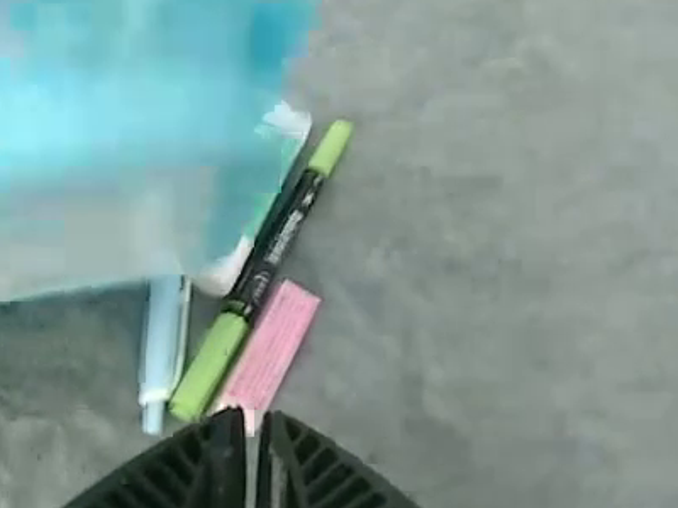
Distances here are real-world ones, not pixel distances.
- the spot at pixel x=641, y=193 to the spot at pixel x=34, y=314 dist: 27.5 centimeters
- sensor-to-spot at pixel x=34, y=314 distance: 26.0 centimeters
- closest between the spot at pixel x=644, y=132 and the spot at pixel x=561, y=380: the spot at pixel x=561, y=380
